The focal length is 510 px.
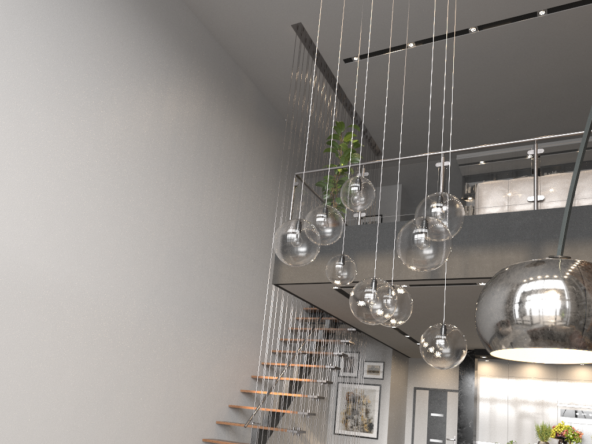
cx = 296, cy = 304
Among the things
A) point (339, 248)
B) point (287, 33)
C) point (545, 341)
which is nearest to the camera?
point (545, 341)

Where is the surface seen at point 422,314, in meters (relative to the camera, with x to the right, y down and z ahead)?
(1.57, 0.13, 6.27)

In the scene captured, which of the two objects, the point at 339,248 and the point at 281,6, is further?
the point at 281,6

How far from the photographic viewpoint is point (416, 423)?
1011 centimetres

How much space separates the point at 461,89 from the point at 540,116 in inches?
54.7

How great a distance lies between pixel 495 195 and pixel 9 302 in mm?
4321

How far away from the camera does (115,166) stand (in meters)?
5.08

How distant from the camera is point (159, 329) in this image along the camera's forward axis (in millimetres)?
5616

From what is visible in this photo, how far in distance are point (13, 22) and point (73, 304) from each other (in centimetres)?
237

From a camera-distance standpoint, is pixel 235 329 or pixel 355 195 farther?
pixel 235 329

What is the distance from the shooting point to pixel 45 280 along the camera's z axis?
4372 millimetres

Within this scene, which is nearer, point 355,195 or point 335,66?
point 355,195

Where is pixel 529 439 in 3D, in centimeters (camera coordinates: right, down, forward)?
(380, 219, 822)

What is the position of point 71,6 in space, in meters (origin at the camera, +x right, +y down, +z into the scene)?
(-2.05, -2.73, 4.64)

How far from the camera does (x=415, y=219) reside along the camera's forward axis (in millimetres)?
2152

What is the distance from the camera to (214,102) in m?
6.57

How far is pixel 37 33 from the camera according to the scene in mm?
4329

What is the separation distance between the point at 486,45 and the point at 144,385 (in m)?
5.75

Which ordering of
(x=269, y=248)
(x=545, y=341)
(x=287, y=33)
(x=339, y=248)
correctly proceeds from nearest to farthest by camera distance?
(x=545, y=341) < (x=339, y=248) < (x=287, y=33) < (x=269, y=248)

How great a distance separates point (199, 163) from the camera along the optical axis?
20.6ft

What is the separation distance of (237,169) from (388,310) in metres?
5.11

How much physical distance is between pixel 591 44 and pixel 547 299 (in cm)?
666

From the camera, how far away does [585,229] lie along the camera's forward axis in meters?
4.21
